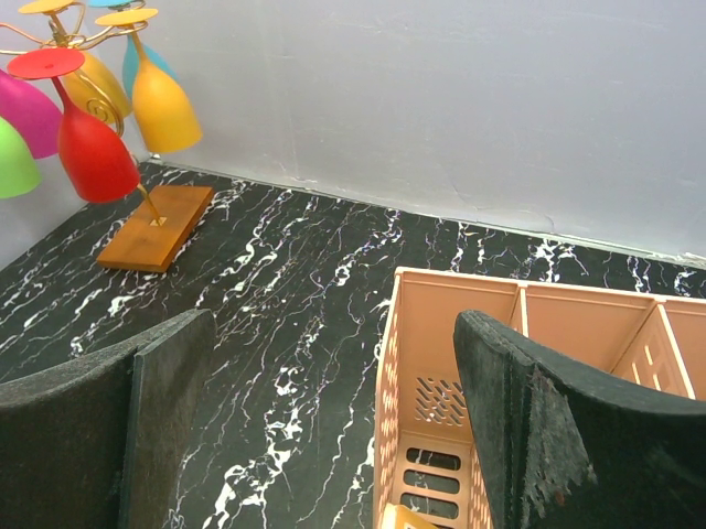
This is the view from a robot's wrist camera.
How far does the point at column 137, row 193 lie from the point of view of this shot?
86.9 centimetres
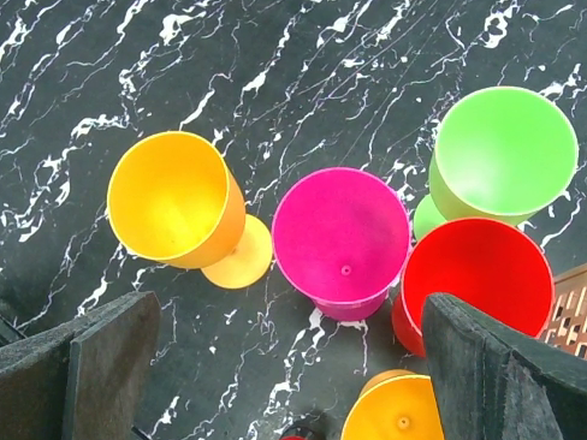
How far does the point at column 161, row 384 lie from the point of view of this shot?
43.1 centimetres
